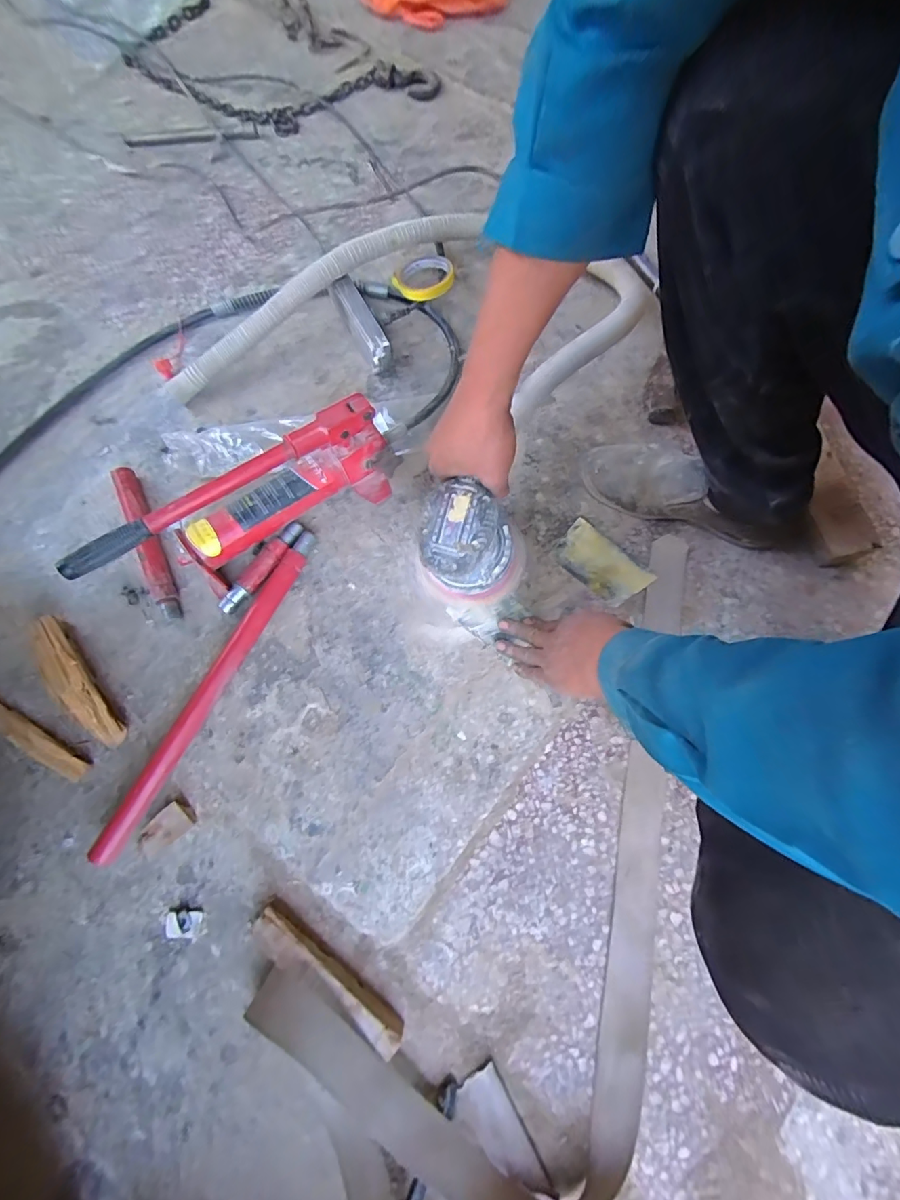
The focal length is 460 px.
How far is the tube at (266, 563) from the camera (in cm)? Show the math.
Edge pixels: (297, 522), (223, 613)
Actual size: about 15.8 cm
Size in pixels = sqrt((297 - 223)^2 + (613 - 522)^2) = 117 px
Depth = focal length * actual size / size in pixels = 460 * 15.8 / 117 = 62.1 cm
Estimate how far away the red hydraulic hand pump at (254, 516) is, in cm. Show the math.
Edge pixels: (67, 579), (377, 425)
Actual size: about 43.5 cm
Size in pixels = sqrt((377 - 67)^2 + (579 - 425)^2) = 346 px
Depth = focal length * actual size / size in pixels = 460 * 43.5 / 346 = 57.8 cm
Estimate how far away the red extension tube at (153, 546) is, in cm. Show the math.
Edge pixels: (121, 467), (173, 620)
Actual size: about 21.9 cm
Size in pixels = sqrt((173 - 121)^2 + (620 - 467)^2) = 162 px
Depth = focal length * actual size / size in pixels = 460 * 21.9 / 162 = 62.2 cm
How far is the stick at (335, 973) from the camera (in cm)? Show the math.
Edge pixels: (259, 913), (399, 1048)
Actual size: about 21.0 cm
Size in pixels = sqrt((399 - 259)^2 + (1048 - 913)^2) = 194 px
Depth = focal length * actual size / size in pixels = 460 * 21.0 / 194 = 49.8 cm
